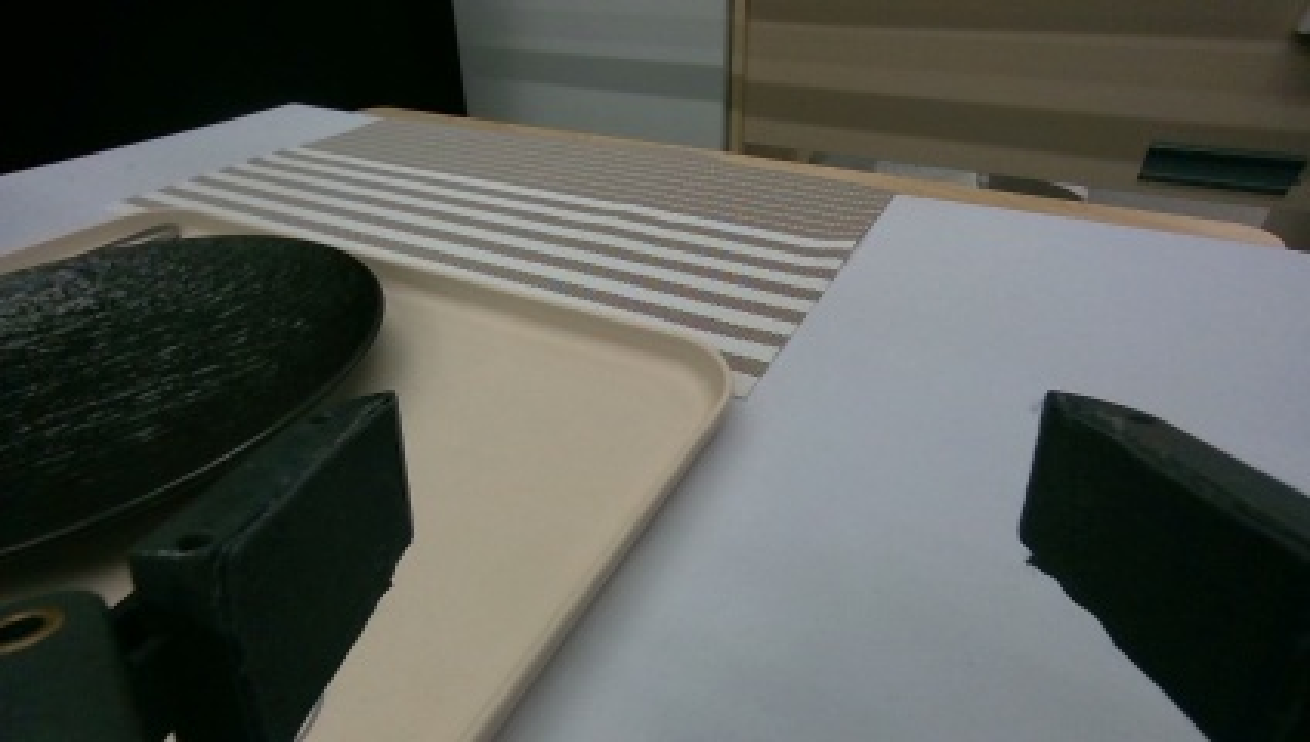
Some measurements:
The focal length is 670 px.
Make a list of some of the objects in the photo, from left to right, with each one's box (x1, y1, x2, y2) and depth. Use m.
- beige tray: [0, 213, 732, 742]; 0.228 m
- black plate: [0, 235, 386, 556]; 0.254 m
- striped placemat: [127, 121, 890, 396]; 0.346 m

